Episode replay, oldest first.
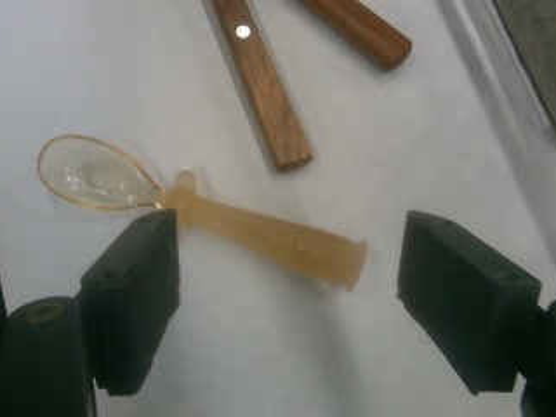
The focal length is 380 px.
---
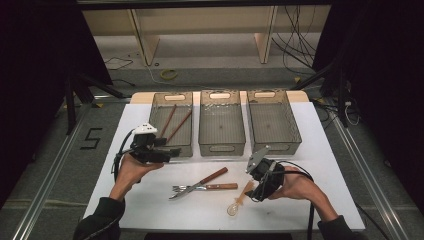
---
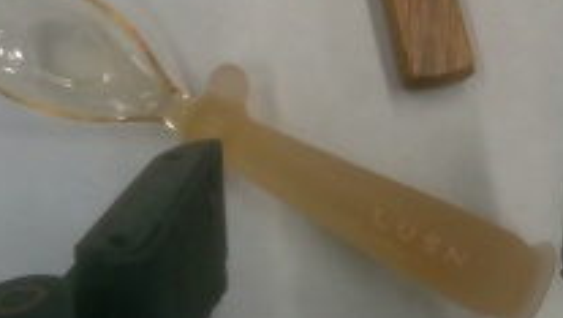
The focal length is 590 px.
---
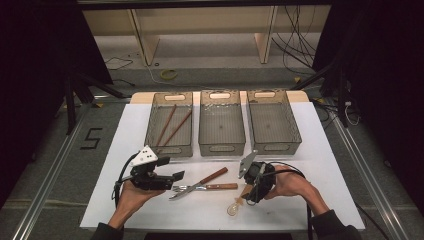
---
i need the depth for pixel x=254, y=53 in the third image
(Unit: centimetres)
13.3 cm
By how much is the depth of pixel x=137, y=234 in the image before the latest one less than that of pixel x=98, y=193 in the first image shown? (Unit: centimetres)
8.1 cm
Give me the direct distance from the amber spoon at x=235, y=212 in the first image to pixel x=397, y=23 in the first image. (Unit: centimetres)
11.6 cm
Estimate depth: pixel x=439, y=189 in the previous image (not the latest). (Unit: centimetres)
12.9 cm
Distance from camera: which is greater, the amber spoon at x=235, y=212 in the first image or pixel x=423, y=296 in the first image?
the amber spoon at x=235, y=212 in the first image
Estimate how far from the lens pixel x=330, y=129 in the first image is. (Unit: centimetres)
16.5 cm
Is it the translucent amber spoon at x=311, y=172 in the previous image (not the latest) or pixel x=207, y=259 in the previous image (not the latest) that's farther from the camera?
the translucent amber spoon at x=311, y=172 in the previous image (not the latest)
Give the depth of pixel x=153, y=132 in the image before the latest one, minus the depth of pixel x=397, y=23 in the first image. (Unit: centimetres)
-4.3 cm
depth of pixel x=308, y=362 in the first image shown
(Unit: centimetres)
14.9 cm
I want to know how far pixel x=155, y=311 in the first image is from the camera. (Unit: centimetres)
7.8 cm
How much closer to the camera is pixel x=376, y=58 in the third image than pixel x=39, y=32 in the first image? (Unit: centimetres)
3.2 cm
